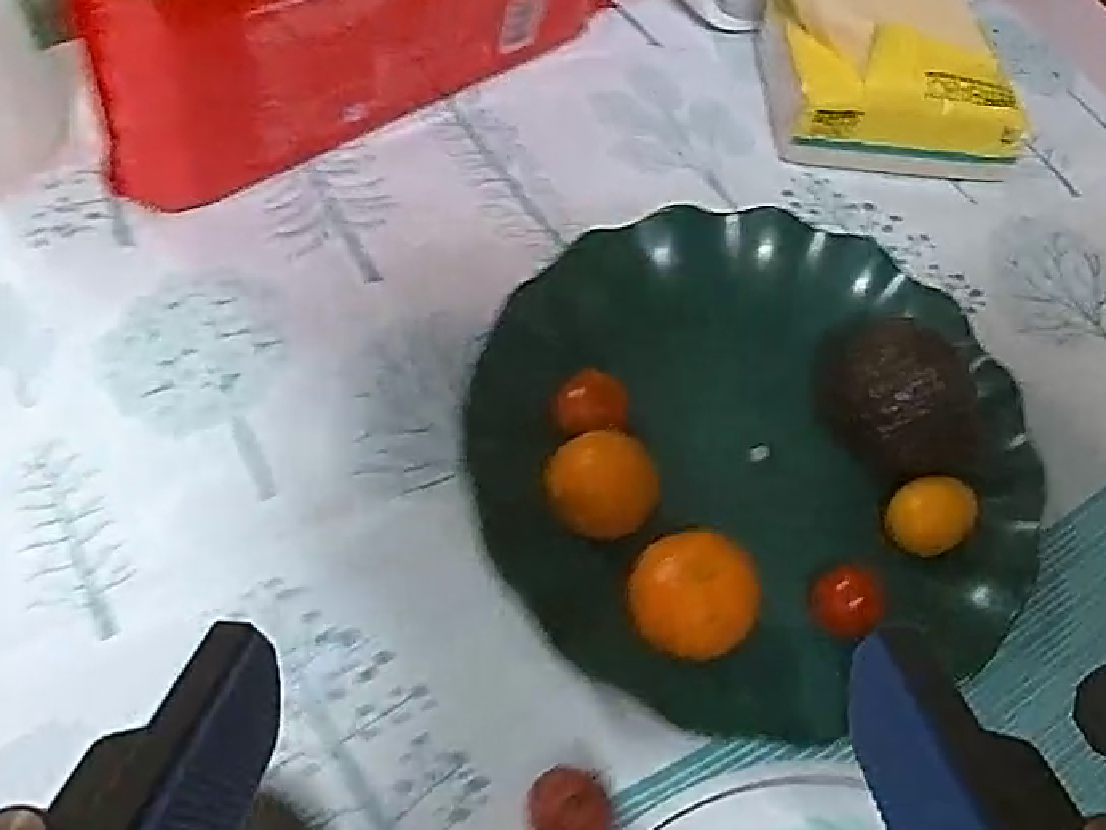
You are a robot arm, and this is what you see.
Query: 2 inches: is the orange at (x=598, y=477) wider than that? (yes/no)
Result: no
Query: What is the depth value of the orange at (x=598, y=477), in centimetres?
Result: Maybe 34.7 centimetres.
